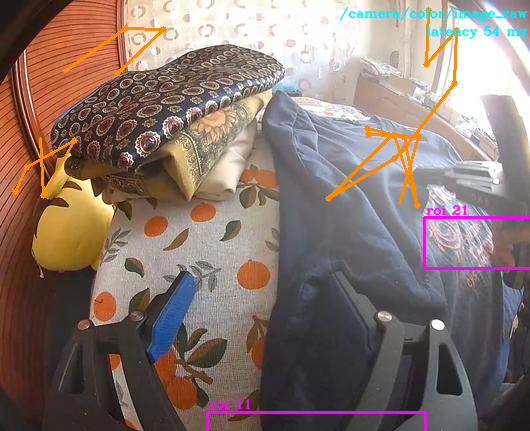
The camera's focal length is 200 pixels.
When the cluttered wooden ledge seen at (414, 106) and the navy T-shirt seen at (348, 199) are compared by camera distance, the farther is the cluttered wooden ledge.
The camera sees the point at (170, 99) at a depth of 11.0 centimeters.
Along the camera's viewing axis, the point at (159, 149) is 10.4 centimeters out.
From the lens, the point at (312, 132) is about 20.3 centimeters away.
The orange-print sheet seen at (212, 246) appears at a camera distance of 14.0 centimeters.
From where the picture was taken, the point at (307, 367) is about 8.8 centimeters away.
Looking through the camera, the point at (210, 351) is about 9.5 centimeters away.
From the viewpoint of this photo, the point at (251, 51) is 23.7 centimeters away.
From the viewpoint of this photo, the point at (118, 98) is 14.0 centimeters away.
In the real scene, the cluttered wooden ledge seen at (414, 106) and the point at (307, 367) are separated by 184.2 centimeters, point to point.
